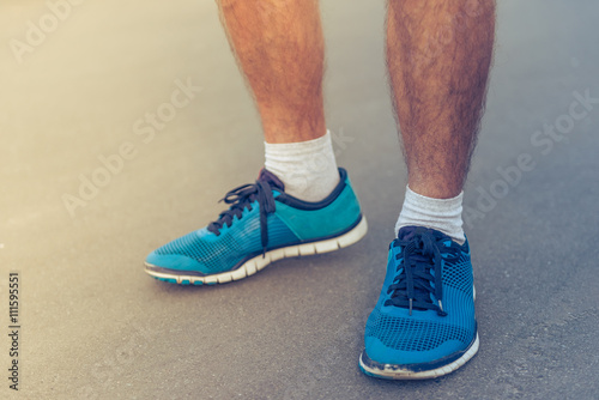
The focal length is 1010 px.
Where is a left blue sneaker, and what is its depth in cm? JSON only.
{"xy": [260, 232], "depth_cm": 121.4}
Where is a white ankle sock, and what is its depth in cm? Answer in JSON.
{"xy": [304, 167], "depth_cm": 122.1}
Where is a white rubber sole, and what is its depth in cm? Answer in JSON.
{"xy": [270, 259], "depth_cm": 123.6}
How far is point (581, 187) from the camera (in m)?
1.38
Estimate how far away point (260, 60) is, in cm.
120.2
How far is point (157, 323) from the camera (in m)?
1.15
